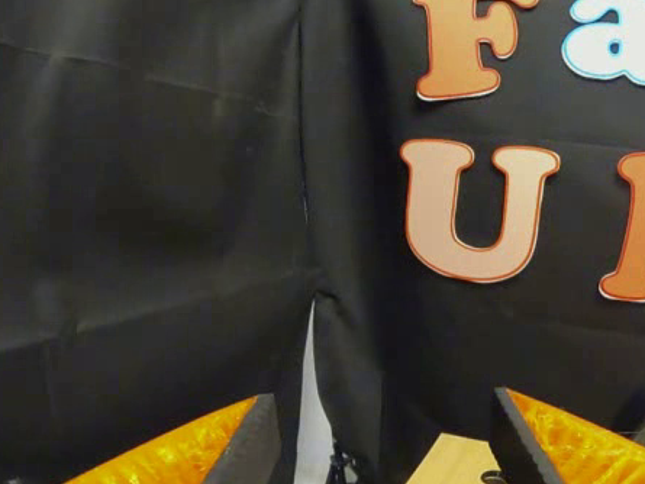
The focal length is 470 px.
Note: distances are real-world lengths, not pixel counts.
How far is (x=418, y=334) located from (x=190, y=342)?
0.532 metres

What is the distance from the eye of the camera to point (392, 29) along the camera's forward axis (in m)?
0.944

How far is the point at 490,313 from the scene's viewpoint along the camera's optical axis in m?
0.911

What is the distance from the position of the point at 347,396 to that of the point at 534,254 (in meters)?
0.621

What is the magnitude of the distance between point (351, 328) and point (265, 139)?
546 millimetres

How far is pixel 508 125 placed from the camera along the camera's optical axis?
84.5 cm

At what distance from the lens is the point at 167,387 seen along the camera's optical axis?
690mm

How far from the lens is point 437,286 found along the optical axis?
0.979 m

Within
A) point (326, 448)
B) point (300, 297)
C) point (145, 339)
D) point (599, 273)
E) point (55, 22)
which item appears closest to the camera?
point (55, 22)

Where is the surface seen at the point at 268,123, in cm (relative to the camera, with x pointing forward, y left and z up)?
(94.2, 11.7, 28.0)

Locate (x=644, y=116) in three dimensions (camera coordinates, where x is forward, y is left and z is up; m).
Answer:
(0.700, -0.612, 0.264)

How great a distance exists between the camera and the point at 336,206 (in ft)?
3.484

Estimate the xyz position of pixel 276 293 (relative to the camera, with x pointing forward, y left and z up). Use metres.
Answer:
(0.966, 0.098, -0.123)

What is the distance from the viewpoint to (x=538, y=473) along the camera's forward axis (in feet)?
0.326

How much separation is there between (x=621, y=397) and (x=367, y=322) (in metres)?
0.623

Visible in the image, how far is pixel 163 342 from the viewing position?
0.684 m

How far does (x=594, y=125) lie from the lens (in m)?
0.754

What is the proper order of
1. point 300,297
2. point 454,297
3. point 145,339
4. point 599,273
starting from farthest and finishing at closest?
point 300,297
point 454,297
point 599,273
point 145,339

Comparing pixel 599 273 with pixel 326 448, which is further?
pixel 326 448

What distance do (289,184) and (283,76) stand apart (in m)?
0.283

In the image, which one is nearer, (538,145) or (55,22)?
(55,22)

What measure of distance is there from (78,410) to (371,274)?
73.3 centimetres

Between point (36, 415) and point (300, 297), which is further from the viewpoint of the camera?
point (300, 297)
